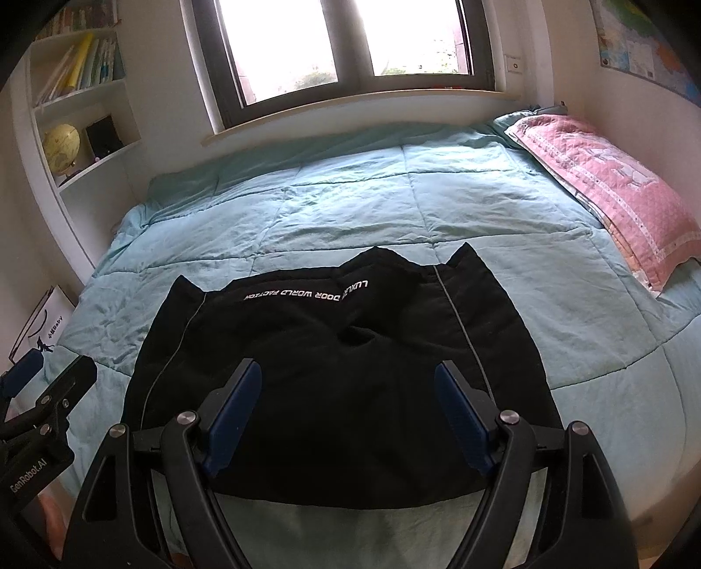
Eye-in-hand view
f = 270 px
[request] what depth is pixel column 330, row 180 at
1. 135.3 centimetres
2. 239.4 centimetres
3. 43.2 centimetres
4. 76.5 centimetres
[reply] 4
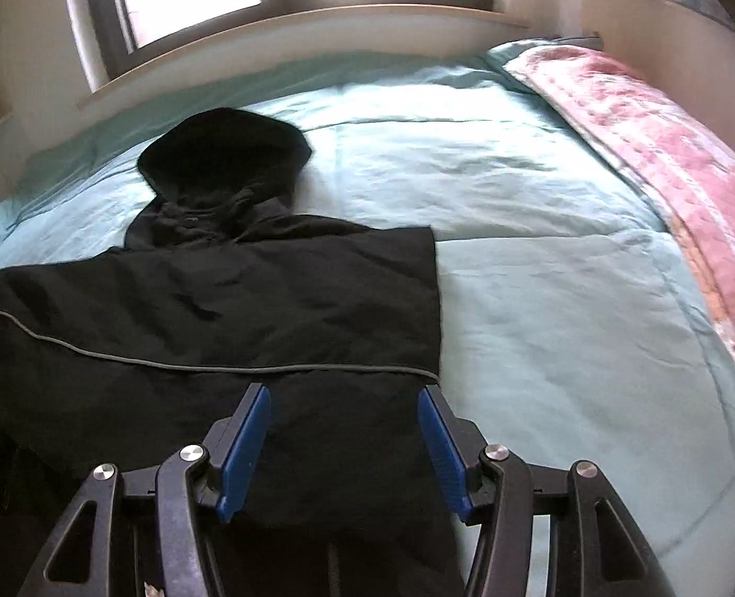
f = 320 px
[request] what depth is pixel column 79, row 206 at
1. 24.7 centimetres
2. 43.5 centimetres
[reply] 2
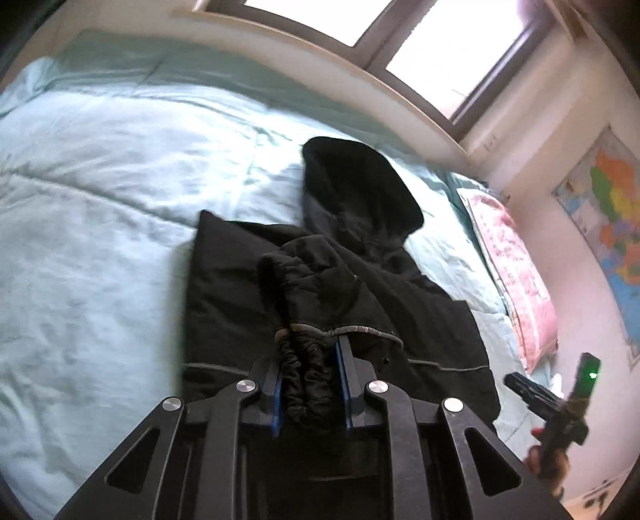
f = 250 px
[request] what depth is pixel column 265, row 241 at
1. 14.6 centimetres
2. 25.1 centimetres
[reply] 2
